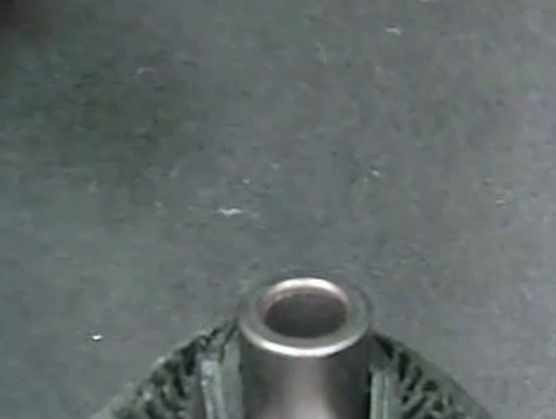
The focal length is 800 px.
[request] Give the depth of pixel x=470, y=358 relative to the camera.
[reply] 198 mm.
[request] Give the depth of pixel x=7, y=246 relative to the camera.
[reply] 198 mm.
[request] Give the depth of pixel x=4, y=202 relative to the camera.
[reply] 195 mm.
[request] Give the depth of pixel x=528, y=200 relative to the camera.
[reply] 187 mm.
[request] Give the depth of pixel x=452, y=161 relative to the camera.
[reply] 186 mm.
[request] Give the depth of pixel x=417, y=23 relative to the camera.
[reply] 179 mm.
